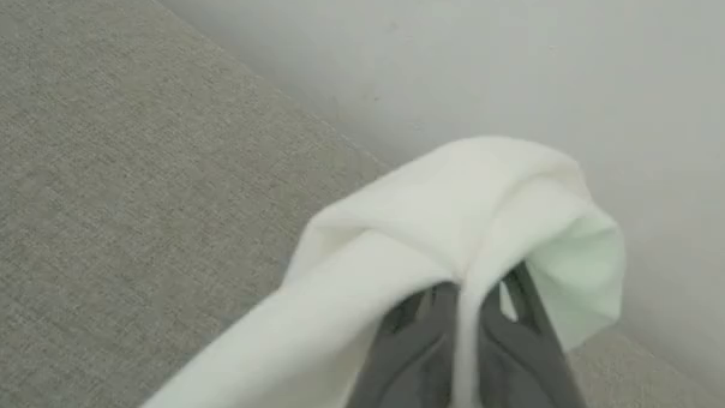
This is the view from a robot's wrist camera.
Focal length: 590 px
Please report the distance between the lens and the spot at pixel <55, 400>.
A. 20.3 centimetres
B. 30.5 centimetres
A
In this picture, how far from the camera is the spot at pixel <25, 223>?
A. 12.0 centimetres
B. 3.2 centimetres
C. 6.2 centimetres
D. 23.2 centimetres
D
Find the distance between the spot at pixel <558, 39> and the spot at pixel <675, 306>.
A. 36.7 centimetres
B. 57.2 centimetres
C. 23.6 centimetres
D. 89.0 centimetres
C
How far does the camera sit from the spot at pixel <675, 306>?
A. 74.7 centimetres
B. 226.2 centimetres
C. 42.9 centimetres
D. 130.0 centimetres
C
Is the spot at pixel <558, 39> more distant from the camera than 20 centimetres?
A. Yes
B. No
A
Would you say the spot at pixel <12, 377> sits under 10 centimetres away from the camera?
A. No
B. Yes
A
